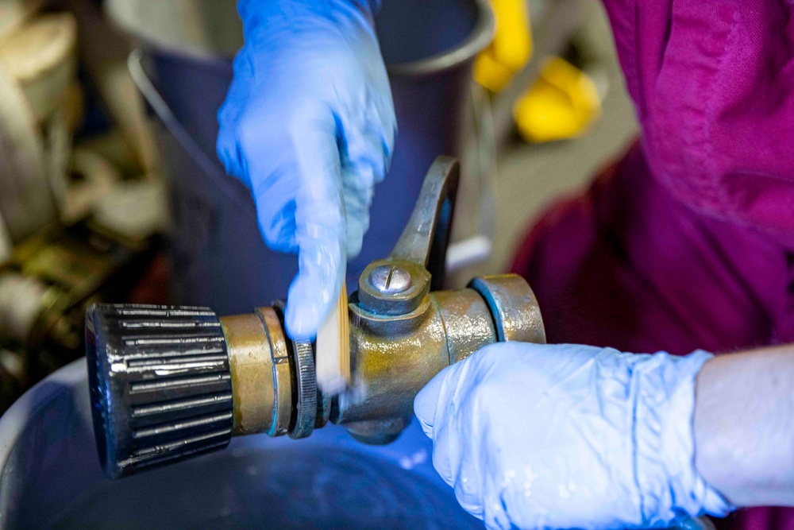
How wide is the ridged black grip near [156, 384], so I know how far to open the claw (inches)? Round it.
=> 3
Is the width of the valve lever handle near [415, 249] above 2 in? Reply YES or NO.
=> NO.
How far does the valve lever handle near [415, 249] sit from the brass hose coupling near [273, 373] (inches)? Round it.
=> 4
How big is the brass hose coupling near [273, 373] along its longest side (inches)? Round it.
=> 8
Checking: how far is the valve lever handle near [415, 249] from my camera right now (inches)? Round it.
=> 20
